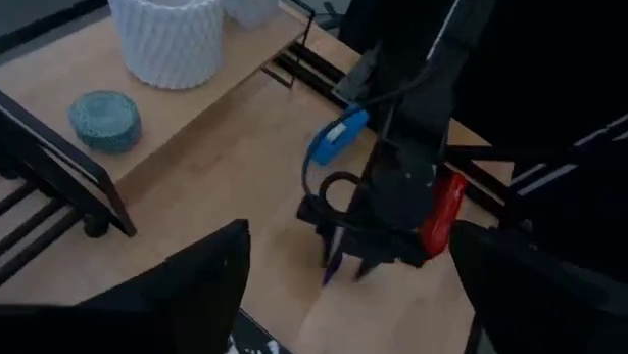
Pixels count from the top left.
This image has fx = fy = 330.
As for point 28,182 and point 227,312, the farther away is point 28,182.
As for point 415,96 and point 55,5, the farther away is point 55,5.
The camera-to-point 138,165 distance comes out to 36.8 cm.
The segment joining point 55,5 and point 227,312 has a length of 211.2 cm.
